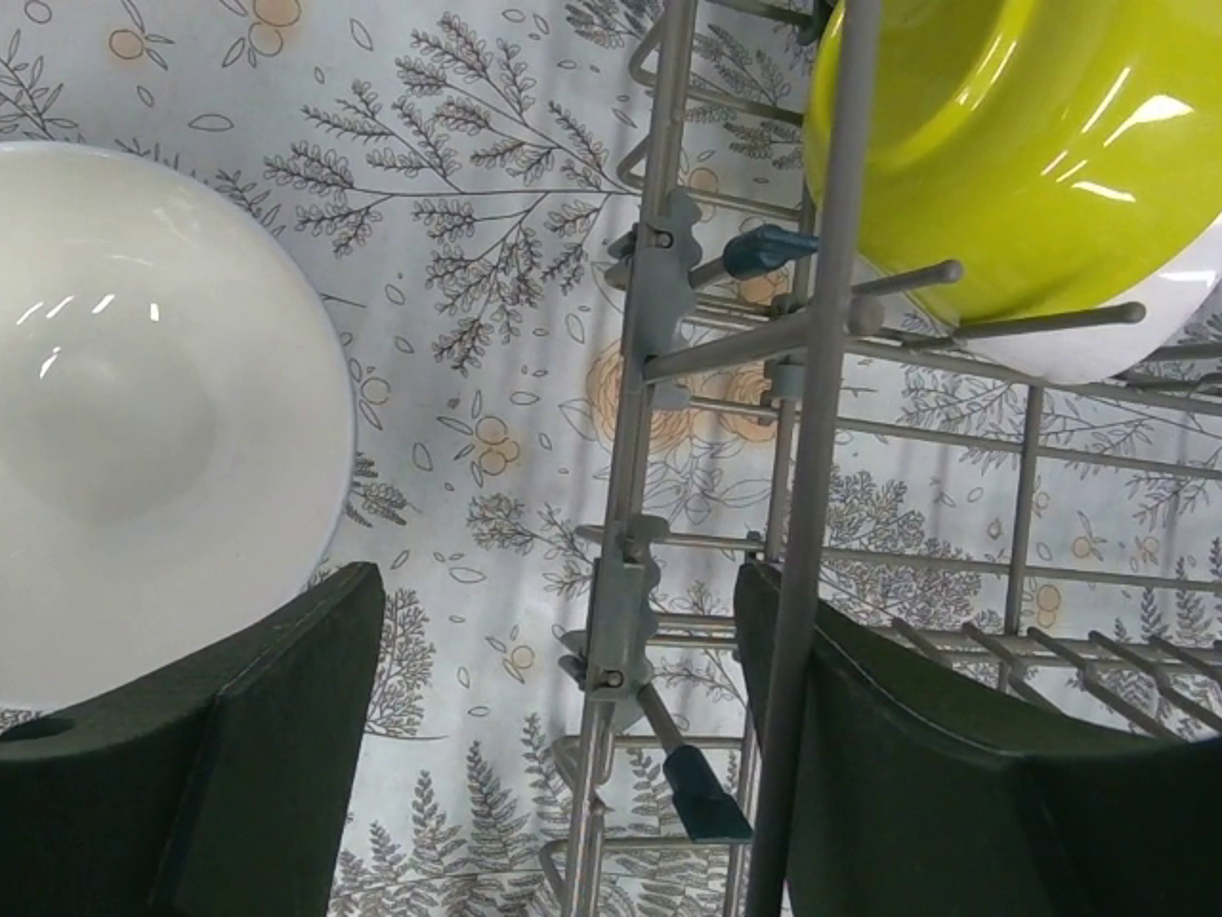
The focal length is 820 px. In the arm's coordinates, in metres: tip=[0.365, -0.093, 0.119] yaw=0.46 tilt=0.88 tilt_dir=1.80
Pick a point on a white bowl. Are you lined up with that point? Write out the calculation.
White bowl: pixel (56, 390)
Spot straight below the gripper: (474, 520)
Gap right in the picture ≈ -0.109 m
Gap up in the picture ≈ 0.036 m
Picture right, in the arm's axes = (cos(yaw), sin(yaw)) = (cos(0.46), sin(0.46)) = (0.896, 0.444)
Picture up, in the arm's axes = (-sin(yaw), cos(yaw)) = (-0.444, 0.896)
Move = gap right × picture right + gap up × picture up = -0.109 × (0.896, 0.444) + 0.036 × (-0.444, 0.896) = (-0.114, -0.016) m
Target = tip + move = (0.365, -0.093) + (-0.114, -0.016) = (0.251, -0.109) m
Distance to move = √((-0.114)² + (-0.016)²) = 0.115 m
Lined up (within 0.02 m)? 0.115 ≥ 0.02, so no
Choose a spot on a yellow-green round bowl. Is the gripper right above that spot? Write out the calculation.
Yellow-green round bowl: pixel (1079, 115)
Spot straight below the gripper: (474, 520)
Gap right in the picture ≈ 0.099 m
Gap up in the picture ≈ 0.087 m
Picture right, in the arm's axes = (cos(yaw), sin(yaw)) = (cos(0.46), sin(0.46)) = (0.896, 0.444)
Picture up, in the arm's axes = (-sin(yaw), cos(yaw)) = (-0.444, 0.896)
Move = gap right × picture right + gap up × picture up = 0.099 × (0.896, 0.444) + 0.087 × (-0.444, 0.896) = (0.050, 0.122) m
Target = tip + move = (0.365, -0.093) + (0.050, 0.122) = (0.415, 0.029) m
Distance to move = √(0.050² + 0.122²) = 0.132 m
Lined up (within 0.02 m)? 0.132 ≥ 0.02, so no
